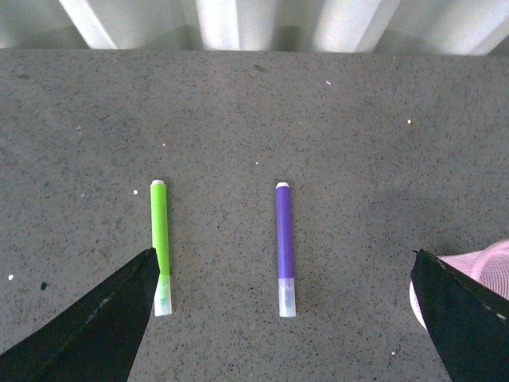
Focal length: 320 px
Measured against the claw, the purple pen at x=283, y=203 lies right.
Measured against the claw, the lime-green marker at x=157, y=187 lies left.
Looking down the gripper's axis, the fingertips are behind the purple pen at x=283, y=203 by 8 inches.
The remaining forward travel before the fingers are even with the lime-green marker at x=157, y=187 is 8 inches.
